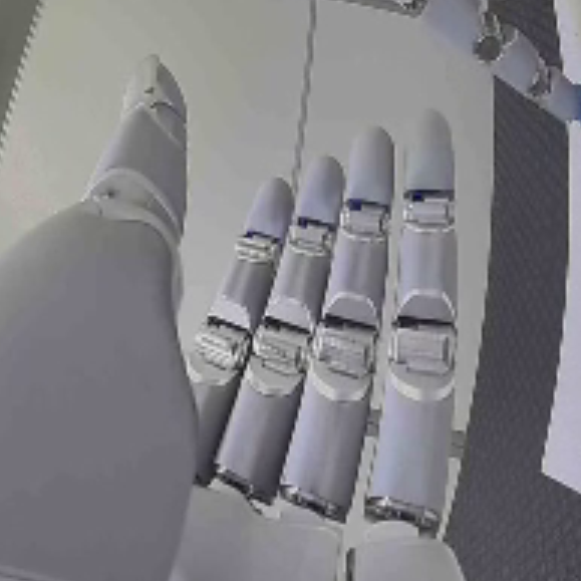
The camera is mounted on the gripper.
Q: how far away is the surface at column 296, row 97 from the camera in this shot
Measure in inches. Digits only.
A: 38.5
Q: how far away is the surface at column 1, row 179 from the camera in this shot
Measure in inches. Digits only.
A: 38.4
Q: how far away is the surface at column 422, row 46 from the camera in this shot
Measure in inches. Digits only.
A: 38.6
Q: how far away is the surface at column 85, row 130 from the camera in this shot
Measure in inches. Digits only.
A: 38.6
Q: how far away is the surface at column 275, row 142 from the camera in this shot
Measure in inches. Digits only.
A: 38.5
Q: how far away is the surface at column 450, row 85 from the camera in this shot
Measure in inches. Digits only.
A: 38.5
